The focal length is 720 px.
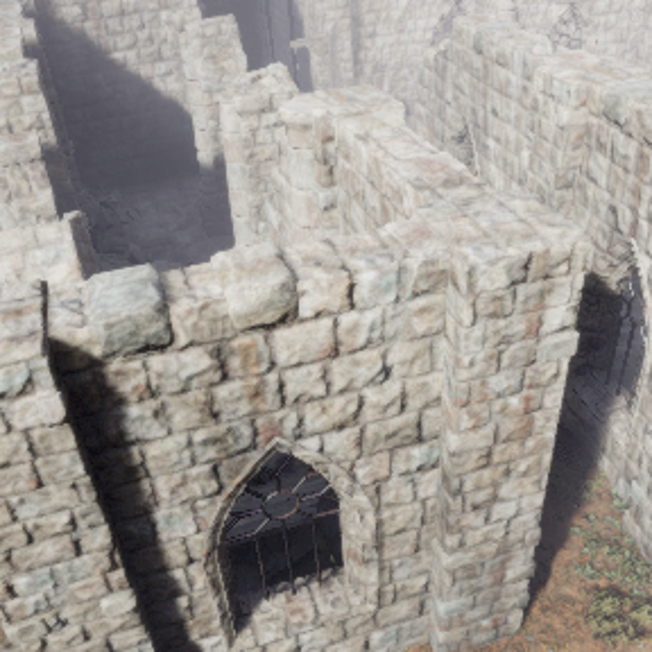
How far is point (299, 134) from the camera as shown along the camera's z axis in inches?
432

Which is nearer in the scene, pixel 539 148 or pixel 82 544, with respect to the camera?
pixel 82 544

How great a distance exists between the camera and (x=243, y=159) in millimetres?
16300

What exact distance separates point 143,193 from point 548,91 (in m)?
15.9

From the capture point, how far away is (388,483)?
8.28 m

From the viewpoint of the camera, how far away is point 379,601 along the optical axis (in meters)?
9.33

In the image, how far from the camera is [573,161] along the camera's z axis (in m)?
12.4

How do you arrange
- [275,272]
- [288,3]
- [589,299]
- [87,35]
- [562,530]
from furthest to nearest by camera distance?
1. [288,3]
2. [87,35]
3. [589,299]
4. [562,530]
5. [275,272]

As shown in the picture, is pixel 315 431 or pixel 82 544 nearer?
pixel 82 544

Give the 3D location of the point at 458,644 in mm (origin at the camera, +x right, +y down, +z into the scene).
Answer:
(1888, 4564, 9912)

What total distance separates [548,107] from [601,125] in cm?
110

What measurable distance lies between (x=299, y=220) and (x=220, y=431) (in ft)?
17.4

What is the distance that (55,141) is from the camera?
14.7m

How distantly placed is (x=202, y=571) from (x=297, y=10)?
2780 cm

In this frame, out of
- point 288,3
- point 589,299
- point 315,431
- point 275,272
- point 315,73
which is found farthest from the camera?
point 288,3

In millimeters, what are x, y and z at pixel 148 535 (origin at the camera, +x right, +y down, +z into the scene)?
(-1921, 2277, 7548)

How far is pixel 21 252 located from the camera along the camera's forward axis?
40.9 feet

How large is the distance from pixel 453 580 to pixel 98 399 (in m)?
5.21

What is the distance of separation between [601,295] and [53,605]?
9943mm

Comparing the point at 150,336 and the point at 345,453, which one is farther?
the point at 345,453

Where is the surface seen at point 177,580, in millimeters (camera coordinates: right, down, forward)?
(-1717, 2958, 8028)

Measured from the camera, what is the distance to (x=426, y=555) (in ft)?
30.2

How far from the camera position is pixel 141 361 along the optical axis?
6483mm
